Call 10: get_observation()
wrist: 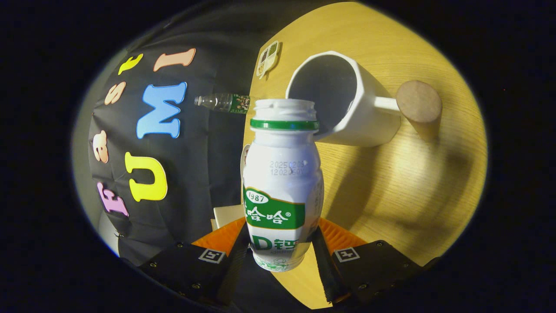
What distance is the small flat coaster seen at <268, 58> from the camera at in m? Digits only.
0.371
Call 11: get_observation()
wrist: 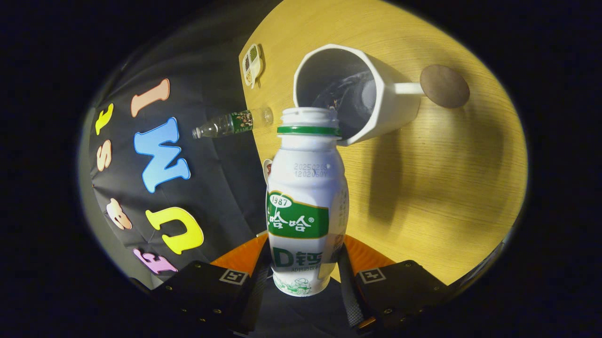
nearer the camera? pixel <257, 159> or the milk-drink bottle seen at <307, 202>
milk-drink bottle seen at <307, 202>
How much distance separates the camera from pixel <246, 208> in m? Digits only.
0.722
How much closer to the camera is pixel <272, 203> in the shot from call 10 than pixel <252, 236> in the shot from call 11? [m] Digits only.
0.658
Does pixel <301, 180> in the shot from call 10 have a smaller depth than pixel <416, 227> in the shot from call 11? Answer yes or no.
yes
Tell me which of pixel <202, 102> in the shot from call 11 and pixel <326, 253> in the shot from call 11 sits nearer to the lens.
pixel <326, 253> in the shot from call 11
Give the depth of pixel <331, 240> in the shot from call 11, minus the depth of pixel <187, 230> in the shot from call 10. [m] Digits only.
-0.546
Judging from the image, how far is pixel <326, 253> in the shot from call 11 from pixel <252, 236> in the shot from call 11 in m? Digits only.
0.778
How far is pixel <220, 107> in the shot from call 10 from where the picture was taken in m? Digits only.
0.344
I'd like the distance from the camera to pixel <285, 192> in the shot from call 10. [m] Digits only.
0.075
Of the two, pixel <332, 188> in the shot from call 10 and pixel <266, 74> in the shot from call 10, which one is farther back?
pixel <266, 74> in the shot from call 10
